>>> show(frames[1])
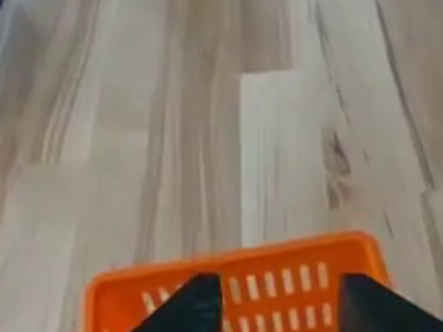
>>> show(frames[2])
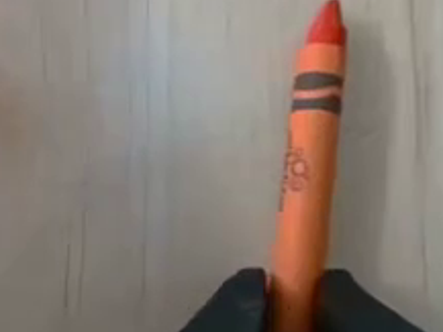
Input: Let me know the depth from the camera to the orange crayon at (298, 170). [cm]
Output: 8.9
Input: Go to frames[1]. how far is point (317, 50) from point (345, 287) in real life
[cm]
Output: 32.5
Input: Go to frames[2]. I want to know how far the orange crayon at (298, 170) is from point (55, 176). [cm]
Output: 3.5
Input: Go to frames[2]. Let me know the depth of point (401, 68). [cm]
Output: 10.1
